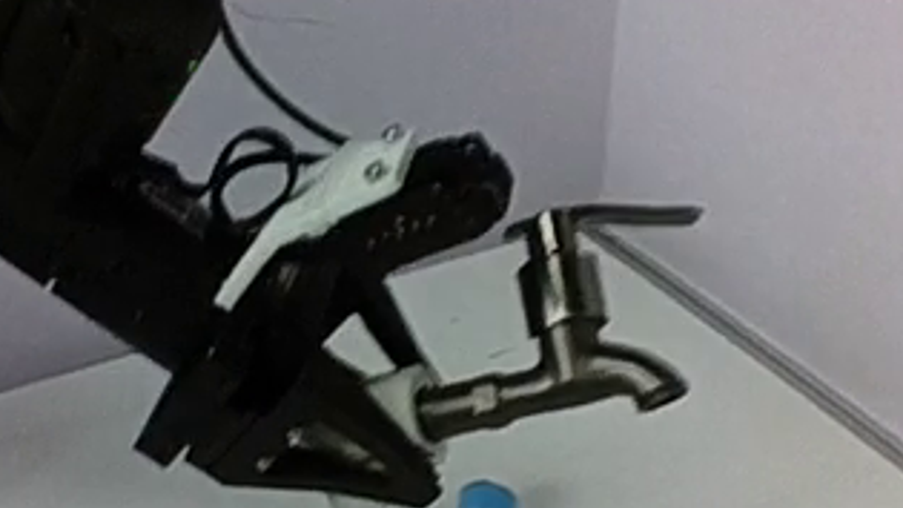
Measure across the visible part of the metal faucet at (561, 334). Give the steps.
Real span ≈ 6.9 cm
Endpoints: (544, 213), (571, 406)
Span in the image = sqrt((571 - 544)^2 + (406 - 213)^2) = 195 px
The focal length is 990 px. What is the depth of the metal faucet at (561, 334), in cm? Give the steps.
Depth = focal length * real span / span in the image = 990 * 6.9 / 195 = 35.0 cm
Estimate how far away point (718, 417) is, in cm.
77.2
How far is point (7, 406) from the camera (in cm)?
75.9
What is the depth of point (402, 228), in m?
0.296
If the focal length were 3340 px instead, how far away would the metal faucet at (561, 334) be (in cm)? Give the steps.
Depth = focal length * real span / span in the image = 3340 * 6.9 / 195 = 118.2 cm
